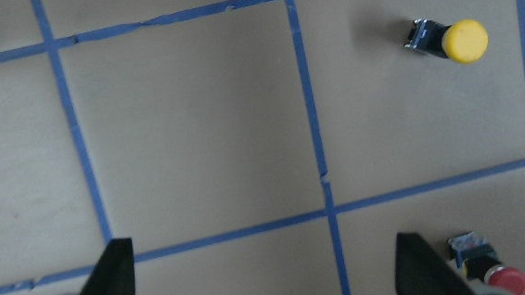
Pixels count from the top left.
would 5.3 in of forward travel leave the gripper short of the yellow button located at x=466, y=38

Yes

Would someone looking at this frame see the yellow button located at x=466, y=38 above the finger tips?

Yes

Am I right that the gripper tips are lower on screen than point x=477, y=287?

No

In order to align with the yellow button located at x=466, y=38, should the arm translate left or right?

Right

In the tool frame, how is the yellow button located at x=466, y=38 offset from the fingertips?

Right 7.4 in, up 3.1 in, forward 8.6 in

